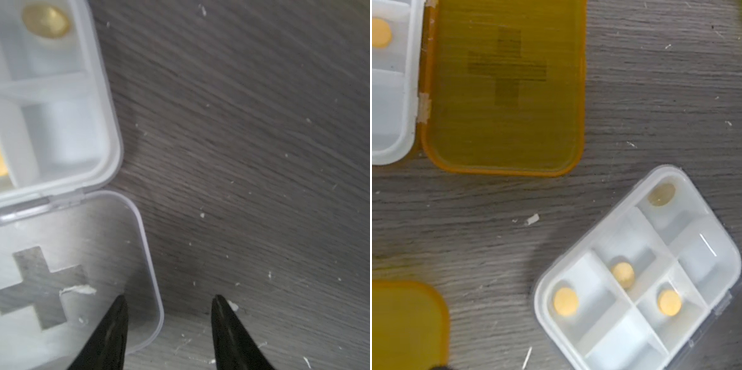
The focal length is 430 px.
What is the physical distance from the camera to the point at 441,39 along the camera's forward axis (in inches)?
7.82

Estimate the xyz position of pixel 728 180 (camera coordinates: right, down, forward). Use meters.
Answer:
(0.096, -0.003, 0.231)

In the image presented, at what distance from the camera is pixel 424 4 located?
0.192 metres

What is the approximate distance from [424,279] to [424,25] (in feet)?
0.338

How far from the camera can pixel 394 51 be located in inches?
7.29

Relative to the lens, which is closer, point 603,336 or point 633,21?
point 603,336

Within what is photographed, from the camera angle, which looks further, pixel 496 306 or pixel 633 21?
pixel 633 21

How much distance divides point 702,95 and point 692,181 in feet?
0.149

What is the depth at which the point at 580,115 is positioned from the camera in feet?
0.692

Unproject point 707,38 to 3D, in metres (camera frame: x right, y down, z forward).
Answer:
(0.088, -0.079, 0.236)

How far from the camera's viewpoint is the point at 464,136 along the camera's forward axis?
19.9 centimetres

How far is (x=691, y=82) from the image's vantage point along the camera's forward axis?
0.757ft

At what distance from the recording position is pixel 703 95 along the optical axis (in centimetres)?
23.2

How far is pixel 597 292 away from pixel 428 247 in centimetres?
7.8

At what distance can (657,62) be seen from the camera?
22.7cm

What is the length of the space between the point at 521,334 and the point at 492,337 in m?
0.012

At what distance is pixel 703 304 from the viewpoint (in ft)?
0.699

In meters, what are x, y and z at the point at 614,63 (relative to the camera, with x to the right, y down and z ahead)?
(0.031, -0.060, 0.221)

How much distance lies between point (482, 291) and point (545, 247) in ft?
0.108

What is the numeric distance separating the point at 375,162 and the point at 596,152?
98 millimetres

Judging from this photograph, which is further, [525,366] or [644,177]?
[644,177]
